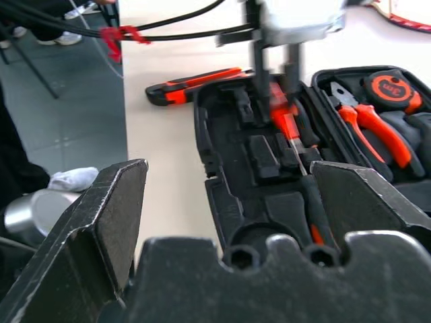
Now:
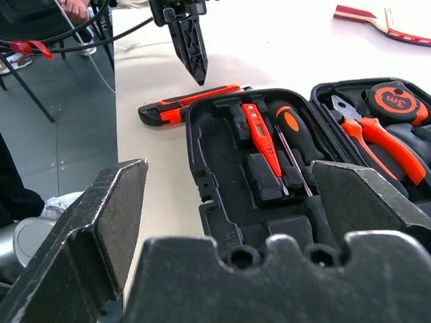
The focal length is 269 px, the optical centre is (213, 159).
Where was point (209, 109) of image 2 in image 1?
[214, 92]
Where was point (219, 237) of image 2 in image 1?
[222, 208]
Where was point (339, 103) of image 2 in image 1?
[337, 89]
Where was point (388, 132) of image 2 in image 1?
[381, 119]
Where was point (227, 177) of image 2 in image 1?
[230, 156]
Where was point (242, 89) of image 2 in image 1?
[243, 73]
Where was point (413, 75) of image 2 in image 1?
[411, 64]
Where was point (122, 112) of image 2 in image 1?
[131, 92]
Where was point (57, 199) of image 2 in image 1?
[63, 174]
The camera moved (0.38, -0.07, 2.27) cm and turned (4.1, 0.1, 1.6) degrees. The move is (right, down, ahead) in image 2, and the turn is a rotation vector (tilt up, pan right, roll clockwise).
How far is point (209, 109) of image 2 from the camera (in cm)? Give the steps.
In image 1: (214, 92)
Lens distortion: small
Without the rotation = (214, 92) rotated by (-4.1, -0.1, -1.6) degrees = (212, 112)
Shift in x = 212 − 209 = 3 px, too small to triangulate
Depth ≈ 30.3 cm
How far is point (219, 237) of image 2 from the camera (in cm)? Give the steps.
In image 1: (222, 208)
Lens distortion: small
Without the rotation = (222, 208) rotated by (-4.1, -0.1, -1.6) degrees = (223, 228)
Shift in y = 228 − 237 = -9 px, too small to triangulate
Depth ≈ 20.1 cm
